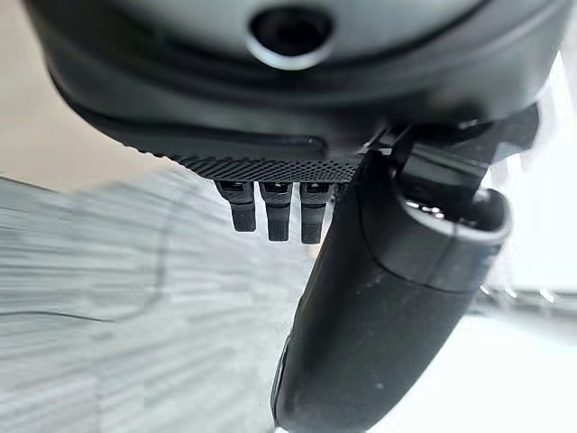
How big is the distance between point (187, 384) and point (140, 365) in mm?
236

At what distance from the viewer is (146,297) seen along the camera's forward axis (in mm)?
913

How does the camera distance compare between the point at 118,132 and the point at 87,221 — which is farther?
the point at 87,221

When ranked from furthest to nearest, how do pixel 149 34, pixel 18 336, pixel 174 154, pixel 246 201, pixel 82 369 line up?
pixel 82 369 > pixel 18 336 > pixel 246 201 > pixel 174 154 > pixel 149 34

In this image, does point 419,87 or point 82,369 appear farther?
point 82,369

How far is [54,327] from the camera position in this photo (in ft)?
2.222

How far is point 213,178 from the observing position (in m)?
0.099

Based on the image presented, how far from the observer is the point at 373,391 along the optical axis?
61 mm

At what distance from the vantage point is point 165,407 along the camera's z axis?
932 millimetres

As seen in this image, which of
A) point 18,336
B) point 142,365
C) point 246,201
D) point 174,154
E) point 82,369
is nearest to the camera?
point 174,154

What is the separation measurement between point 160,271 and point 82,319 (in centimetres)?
26.9

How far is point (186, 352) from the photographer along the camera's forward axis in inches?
40.90

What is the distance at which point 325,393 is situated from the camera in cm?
6.4

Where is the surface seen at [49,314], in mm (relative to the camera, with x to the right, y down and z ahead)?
(-622, 217, 670)

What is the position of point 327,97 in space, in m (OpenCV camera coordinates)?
(0.005, -0.022, 0.047)

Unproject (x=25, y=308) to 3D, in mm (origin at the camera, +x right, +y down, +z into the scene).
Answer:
(-641, 190, 629)

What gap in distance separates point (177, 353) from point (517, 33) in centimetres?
118.4

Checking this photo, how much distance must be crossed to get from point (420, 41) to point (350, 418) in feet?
0.258

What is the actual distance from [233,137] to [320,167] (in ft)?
0.104

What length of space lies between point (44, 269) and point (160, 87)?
0.882 m

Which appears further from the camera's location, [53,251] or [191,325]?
[191,325]

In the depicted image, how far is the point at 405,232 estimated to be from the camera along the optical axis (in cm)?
4.5

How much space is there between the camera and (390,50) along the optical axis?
0.042 metres
